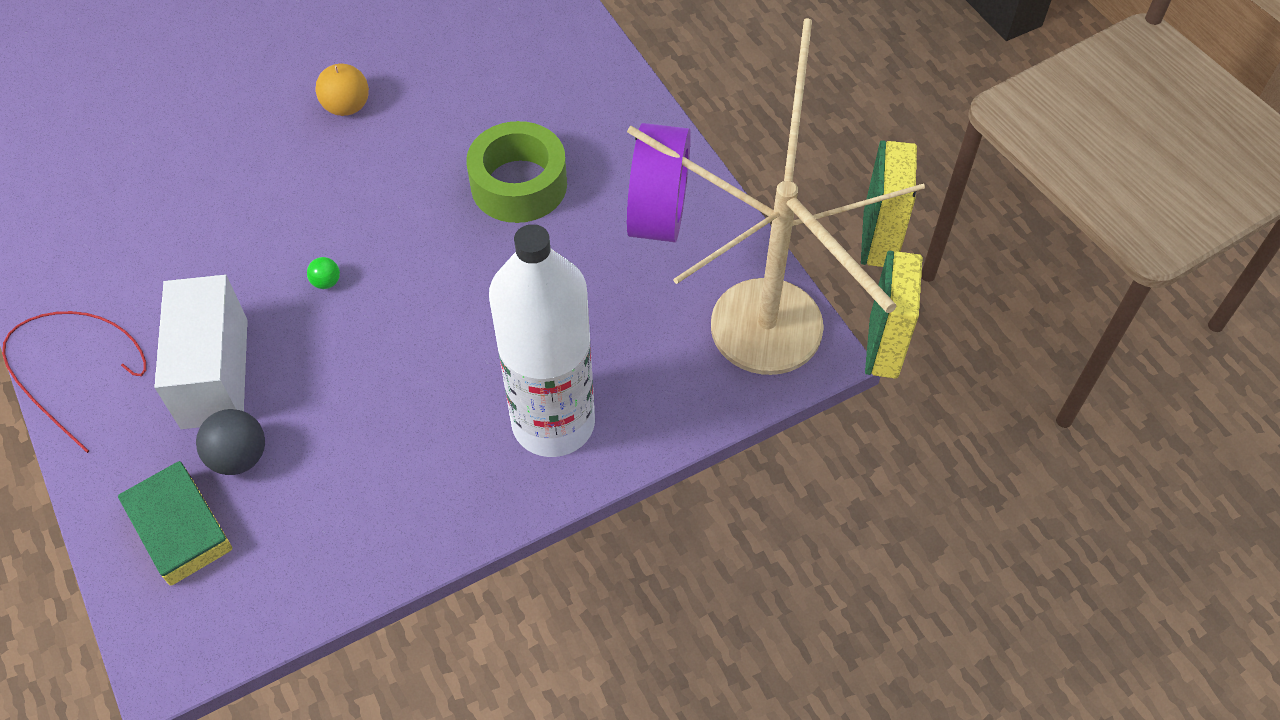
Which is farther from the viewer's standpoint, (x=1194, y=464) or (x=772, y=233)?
(x=1194, y=464)

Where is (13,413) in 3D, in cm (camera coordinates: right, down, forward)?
(-112.4, 9.6, 227.5)

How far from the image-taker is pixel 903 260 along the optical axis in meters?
1.14

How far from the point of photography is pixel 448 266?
56.75 inches

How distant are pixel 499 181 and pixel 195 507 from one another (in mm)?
488

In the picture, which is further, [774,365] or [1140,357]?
[1140,357]

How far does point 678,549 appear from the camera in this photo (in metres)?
2.13

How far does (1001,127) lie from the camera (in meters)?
2.02

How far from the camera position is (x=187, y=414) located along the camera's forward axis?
1.30 meters

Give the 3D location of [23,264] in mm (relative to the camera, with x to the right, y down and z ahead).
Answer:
(-702, -109, 1443)

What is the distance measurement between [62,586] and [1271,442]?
2.09 m

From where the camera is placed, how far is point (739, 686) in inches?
79.06

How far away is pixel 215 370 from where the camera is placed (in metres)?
1.26

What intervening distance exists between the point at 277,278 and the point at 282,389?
0.488ft

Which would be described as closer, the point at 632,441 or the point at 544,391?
the point at 544,391

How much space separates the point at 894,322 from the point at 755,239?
371mm

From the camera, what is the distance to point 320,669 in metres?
2.02
